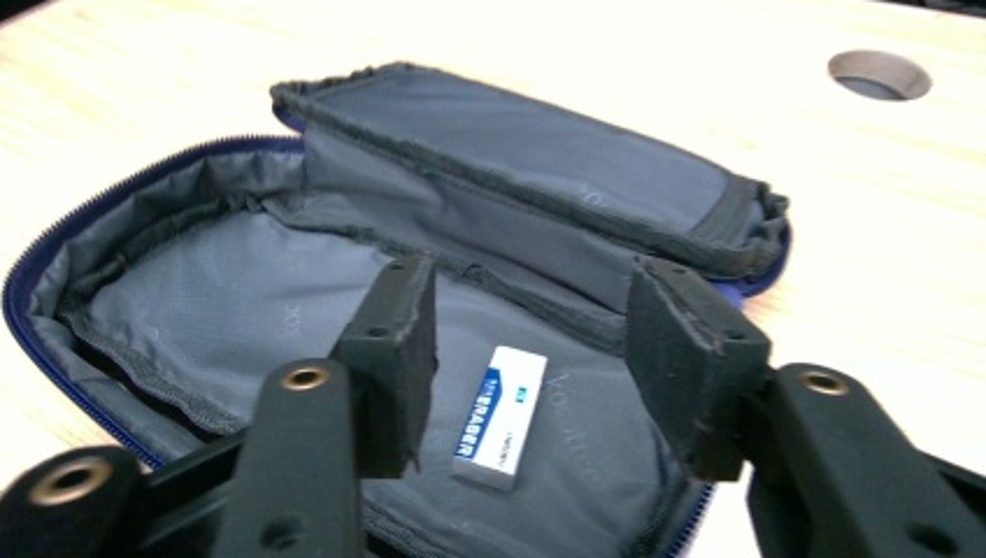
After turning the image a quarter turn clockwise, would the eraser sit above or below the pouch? below
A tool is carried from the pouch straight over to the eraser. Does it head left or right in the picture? right
